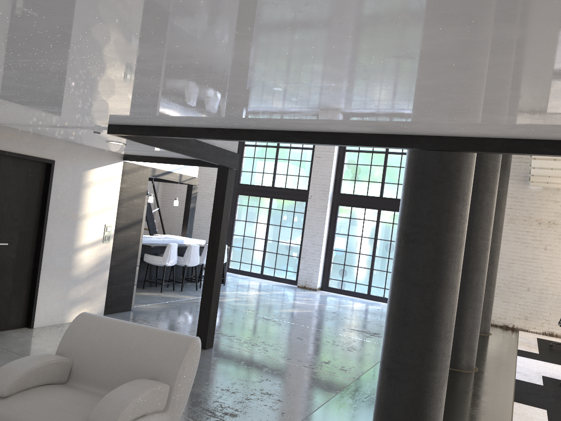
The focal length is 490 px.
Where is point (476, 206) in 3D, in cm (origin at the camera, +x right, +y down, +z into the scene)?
(258, -15, 638)

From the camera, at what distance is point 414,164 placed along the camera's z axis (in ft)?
12.3

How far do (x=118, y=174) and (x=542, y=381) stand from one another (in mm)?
6276

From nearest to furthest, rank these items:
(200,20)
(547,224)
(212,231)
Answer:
1. (200,20)
2. (212,231)
3. (547,224)

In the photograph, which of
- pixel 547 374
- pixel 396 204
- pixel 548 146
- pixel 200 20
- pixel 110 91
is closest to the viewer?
pixel 200 20

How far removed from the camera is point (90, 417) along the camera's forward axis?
2652 millimetres

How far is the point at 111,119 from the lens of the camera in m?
3.87

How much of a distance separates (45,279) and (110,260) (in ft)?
3.61

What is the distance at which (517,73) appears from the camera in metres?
1.71

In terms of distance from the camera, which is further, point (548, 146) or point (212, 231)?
point (212, 231)

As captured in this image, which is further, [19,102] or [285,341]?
[285,341]

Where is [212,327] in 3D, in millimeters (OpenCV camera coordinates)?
(-822, 1329, 5899)

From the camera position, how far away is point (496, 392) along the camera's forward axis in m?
5.59

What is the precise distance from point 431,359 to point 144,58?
113 inches

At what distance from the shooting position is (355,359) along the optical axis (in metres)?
6.25

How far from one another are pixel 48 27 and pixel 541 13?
5.55ft

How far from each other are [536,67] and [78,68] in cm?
204

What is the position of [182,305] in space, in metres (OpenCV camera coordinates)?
(-1.68, 1.48, 8.28)

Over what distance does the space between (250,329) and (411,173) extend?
4.17 metres

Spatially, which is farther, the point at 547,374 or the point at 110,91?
the point at 547,374

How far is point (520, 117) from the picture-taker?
7.50ft

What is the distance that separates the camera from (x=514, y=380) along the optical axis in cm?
621

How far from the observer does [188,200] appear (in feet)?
37.6
